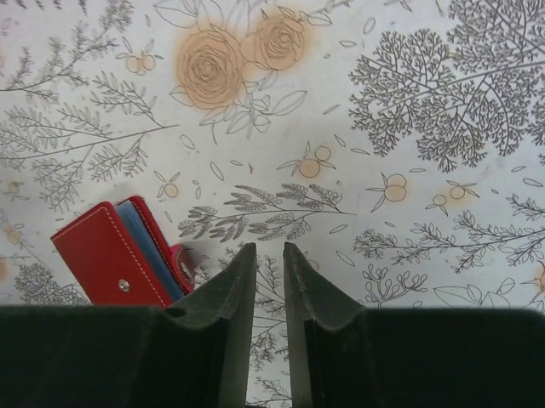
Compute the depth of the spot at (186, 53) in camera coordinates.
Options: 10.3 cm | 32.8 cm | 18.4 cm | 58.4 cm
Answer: 18.4 cm
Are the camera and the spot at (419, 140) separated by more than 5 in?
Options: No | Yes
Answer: Yes
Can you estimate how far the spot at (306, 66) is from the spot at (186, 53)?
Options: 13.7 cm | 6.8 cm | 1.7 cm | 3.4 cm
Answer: 6.8 cm
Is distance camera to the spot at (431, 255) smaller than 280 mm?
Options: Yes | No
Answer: Yes
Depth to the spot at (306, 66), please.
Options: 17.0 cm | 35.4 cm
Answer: 17.0 cm
